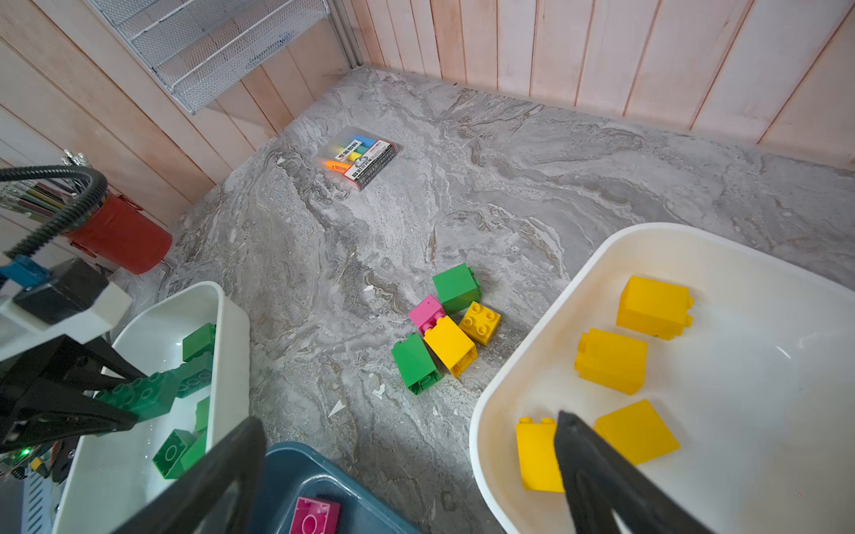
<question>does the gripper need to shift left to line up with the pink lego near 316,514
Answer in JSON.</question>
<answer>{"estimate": true}</answer>
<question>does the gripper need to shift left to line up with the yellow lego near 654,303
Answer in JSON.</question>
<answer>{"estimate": false}</answer>
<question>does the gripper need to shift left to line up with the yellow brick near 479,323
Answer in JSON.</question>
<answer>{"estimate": false}</answer>
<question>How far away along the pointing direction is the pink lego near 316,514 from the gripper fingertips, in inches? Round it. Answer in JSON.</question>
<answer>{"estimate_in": 3}</answer>
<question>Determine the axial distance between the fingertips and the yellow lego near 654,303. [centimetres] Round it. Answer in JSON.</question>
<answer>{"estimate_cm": 14}</answer>
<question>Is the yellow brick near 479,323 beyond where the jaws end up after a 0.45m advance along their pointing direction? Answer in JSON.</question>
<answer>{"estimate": false}</answer>
